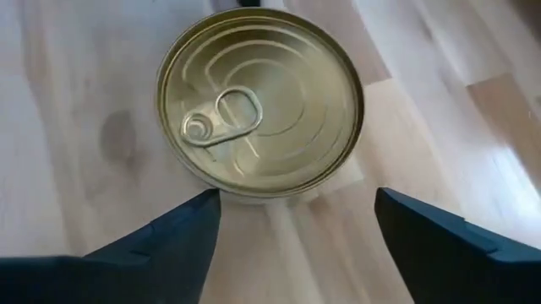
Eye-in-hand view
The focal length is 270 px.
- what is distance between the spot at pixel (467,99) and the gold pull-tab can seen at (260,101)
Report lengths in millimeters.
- 135 millimeters
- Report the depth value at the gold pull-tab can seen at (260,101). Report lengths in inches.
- 5 inches
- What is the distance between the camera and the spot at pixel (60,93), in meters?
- 0.13 meters
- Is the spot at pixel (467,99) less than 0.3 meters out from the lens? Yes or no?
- yes
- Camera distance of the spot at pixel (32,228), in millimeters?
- 115 millimeters
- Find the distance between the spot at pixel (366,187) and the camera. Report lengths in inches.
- 6 inches
